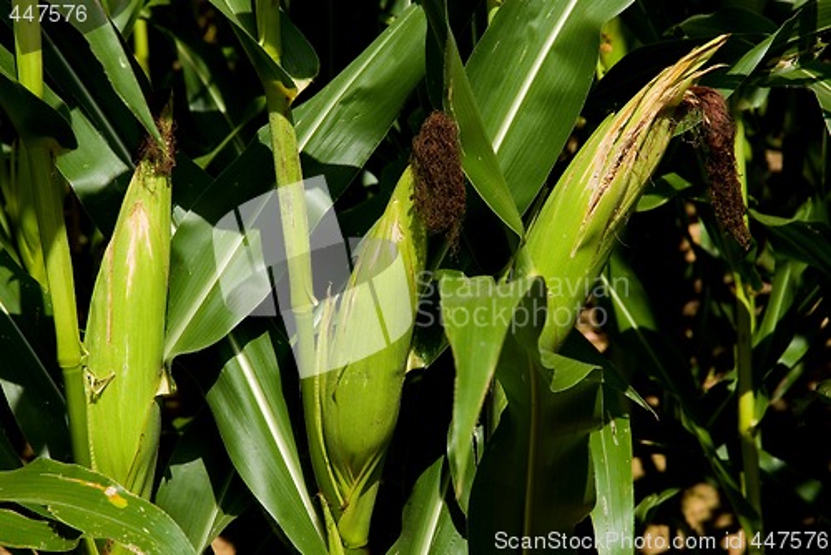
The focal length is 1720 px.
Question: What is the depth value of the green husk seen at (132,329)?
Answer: Depth: 3.9ft.

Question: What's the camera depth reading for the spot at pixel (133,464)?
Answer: That's 3.9ft.

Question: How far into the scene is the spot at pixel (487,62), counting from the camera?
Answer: Depth: 4.1ft.

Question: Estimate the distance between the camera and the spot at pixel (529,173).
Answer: 4.1ft from the camera.

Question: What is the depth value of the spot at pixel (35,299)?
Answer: Maybe 4.2ft.

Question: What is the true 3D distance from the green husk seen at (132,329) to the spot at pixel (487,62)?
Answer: My estimate is 1.1ft.

